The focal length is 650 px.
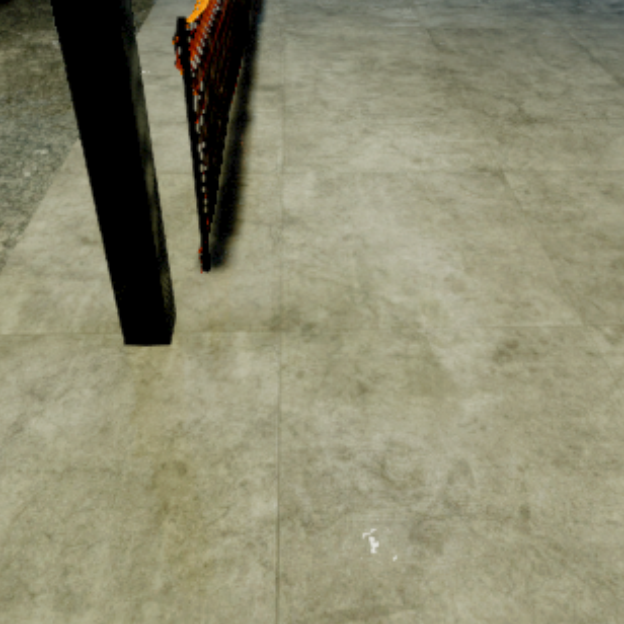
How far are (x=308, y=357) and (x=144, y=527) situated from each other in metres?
0.84

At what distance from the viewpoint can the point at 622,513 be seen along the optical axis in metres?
2.10

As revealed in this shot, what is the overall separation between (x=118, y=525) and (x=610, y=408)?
1.70 meters

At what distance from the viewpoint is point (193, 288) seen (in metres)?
2.84

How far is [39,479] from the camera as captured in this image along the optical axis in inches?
85.3

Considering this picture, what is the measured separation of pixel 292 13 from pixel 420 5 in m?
1.28

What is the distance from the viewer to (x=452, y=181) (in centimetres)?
352

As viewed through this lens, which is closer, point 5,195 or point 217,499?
point 217,499

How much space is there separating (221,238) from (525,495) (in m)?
1.74

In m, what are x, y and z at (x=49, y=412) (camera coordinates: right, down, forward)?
(-0.92, 0.33, 2.36)

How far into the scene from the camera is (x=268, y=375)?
8.16 feet

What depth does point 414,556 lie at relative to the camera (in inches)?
78.7

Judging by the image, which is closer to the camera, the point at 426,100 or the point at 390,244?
the point at 390,244

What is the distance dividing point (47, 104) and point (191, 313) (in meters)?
2.73

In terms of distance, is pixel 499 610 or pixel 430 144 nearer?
pixel 499 610

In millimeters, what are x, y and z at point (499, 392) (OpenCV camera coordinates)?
(685, 273, 2439)

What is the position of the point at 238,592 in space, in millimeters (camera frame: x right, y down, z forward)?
(-203, 749, 1922)

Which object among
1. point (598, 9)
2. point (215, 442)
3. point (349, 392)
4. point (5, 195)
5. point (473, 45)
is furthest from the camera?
point (598, 9)

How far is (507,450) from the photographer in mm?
2258

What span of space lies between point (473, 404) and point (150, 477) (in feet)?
3.71

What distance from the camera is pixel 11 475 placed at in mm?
2176

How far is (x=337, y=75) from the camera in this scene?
460 centimetres

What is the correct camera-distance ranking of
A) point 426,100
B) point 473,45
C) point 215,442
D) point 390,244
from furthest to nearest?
point 473,45 > point 426,100 > point 390,244 > point 215,442
